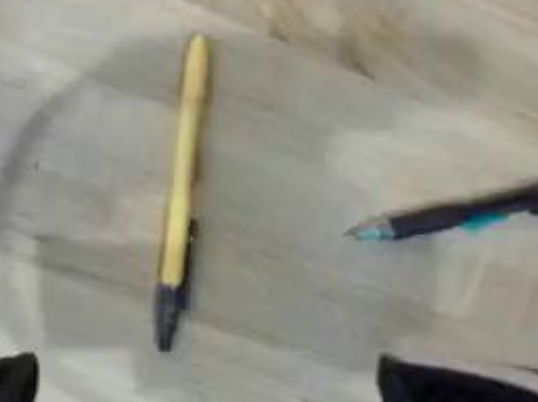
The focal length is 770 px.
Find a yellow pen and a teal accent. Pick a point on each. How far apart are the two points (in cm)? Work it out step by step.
Yellow pen: at (178, 227), depth ≈ 35.7 cm
Teal accent: at (486, 220), depth ≈ 37.2 cm
Gap across the image ≈ 14.9 cm
Depth gap = 37.2 − 35.7 = 1.5 cm
Total distance = √(gap across the image² + depth gap²) = √(14.9² + 1.5²) = 15.0 cm
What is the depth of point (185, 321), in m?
0.378
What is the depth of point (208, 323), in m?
0.380
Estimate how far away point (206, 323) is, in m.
0.380
